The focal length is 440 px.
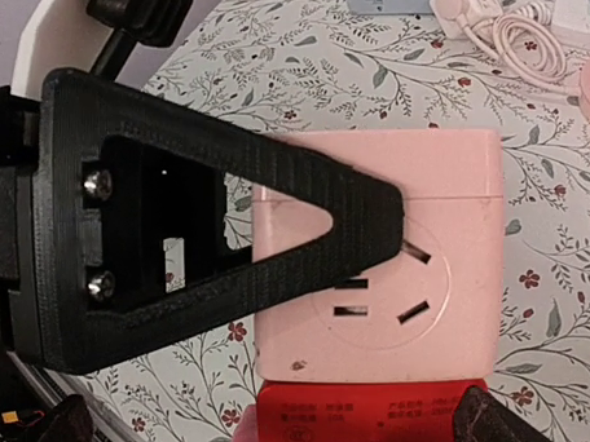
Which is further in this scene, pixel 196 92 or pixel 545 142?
pixel 196 92

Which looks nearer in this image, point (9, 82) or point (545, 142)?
point (545, 142)

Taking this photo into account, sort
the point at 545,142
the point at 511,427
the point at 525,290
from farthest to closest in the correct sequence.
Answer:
the point at 545,142 > the point at 525,290 > the point at 511,427

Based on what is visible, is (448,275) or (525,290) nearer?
(448,275)

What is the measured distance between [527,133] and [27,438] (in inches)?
17.74

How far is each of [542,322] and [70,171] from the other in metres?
0.347

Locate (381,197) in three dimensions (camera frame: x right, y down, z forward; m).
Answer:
(0.018, -0.005, 0.090)

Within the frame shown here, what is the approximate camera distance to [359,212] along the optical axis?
0.294ft

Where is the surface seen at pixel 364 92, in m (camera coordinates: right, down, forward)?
(0.079, -0.145, 0.482)

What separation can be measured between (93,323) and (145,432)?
0.335 m

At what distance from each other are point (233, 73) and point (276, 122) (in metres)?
0.127

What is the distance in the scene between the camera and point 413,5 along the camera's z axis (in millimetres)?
508

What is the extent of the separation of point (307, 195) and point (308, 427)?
59 millimetres

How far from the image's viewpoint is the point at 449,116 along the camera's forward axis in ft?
1.417

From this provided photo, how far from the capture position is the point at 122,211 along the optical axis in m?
0.089

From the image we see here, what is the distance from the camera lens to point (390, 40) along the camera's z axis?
1.683ft

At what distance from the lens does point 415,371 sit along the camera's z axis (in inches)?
3.76

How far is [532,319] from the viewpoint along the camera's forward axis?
1.029ft

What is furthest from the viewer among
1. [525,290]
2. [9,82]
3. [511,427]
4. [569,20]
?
[9,82]

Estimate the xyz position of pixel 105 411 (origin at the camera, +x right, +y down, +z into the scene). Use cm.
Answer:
(-18.0, 18.8, 37.4)

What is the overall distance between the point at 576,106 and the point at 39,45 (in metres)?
0.474

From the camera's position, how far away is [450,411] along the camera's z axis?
0.099 metres

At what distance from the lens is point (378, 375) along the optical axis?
0.317ft
